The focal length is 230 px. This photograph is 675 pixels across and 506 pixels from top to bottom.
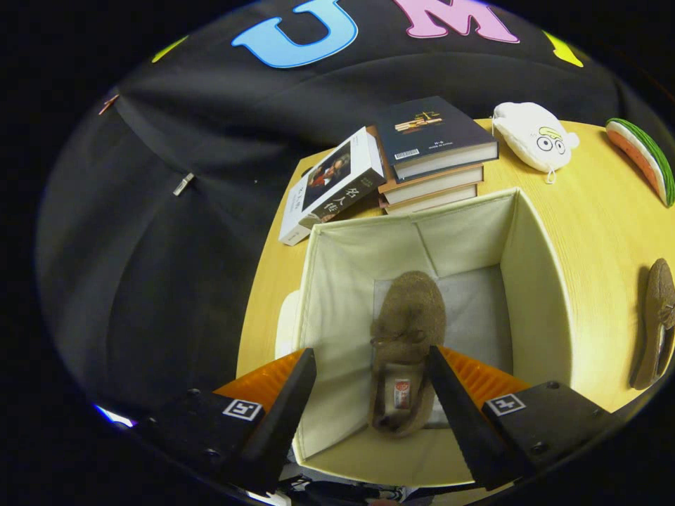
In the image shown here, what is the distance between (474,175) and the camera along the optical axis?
0.289 meters

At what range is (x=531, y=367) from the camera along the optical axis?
0.124 m

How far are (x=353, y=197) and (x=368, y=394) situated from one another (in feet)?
1.092

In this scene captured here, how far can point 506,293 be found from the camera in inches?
9.13

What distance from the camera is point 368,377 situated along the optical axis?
0.254 metres

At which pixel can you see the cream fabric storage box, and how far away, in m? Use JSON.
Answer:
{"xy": [536, 281], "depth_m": 0.131}

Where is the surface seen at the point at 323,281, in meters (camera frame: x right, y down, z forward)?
(-0.013, 0.029, 0.207)

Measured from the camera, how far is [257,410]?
0.067 metres

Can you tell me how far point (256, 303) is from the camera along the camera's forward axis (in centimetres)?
47.8

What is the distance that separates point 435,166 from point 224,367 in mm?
924

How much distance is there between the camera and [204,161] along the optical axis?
67.0 centimetres

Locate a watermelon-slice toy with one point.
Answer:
(641,160)

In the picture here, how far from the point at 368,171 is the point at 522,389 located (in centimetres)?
33.0

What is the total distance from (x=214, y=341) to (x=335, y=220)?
2.169 feet

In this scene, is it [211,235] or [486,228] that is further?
[211,235]

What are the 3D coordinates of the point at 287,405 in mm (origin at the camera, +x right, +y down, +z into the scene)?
(-27, 79, 82)

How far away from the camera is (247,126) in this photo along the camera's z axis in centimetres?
58.7

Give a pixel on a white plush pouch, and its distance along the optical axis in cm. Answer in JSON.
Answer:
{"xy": [534, 137], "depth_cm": 23.4}

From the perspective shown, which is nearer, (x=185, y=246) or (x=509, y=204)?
(x=509, y=204)

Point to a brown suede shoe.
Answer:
[406,330]

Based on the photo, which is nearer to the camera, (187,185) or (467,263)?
(467,263)
